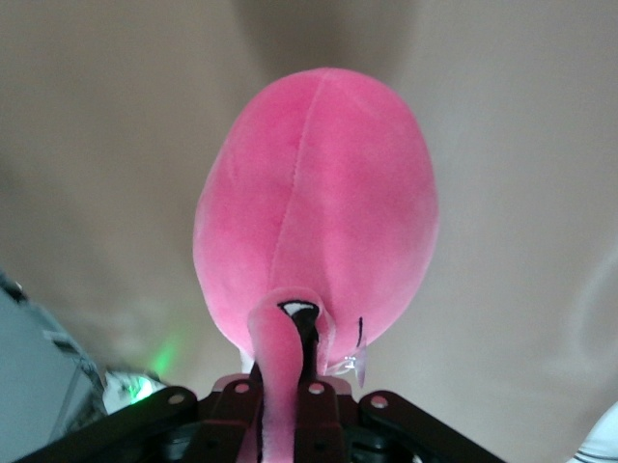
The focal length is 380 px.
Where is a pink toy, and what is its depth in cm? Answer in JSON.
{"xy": [316, 214], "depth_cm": 15.6}
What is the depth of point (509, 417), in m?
0.727
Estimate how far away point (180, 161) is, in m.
0.475
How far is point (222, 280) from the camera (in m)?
0.166
